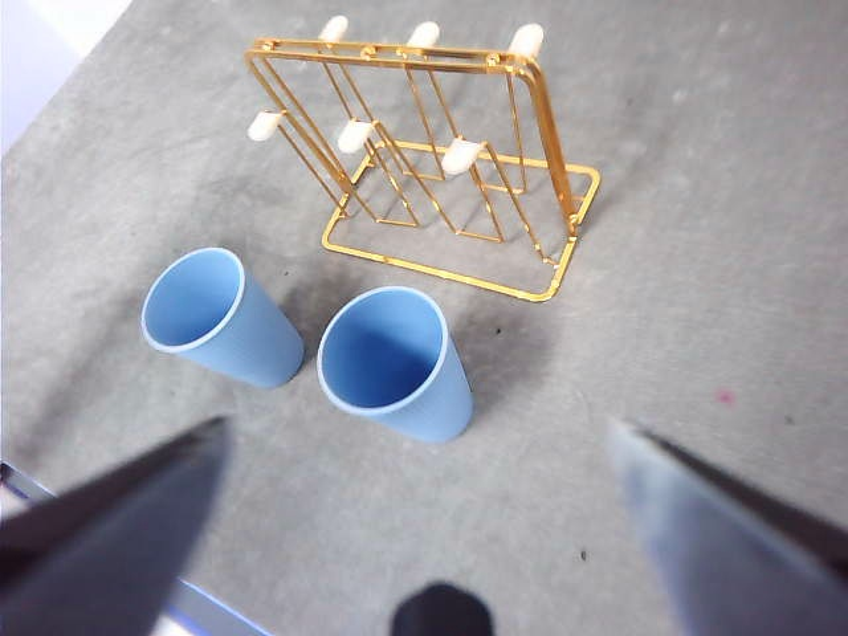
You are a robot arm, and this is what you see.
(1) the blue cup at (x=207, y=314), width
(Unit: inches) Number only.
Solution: 3
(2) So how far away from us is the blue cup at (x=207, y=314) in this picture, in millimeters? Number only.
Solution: 480
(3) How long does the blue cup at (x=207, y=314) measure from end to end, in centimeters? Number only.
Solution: 12
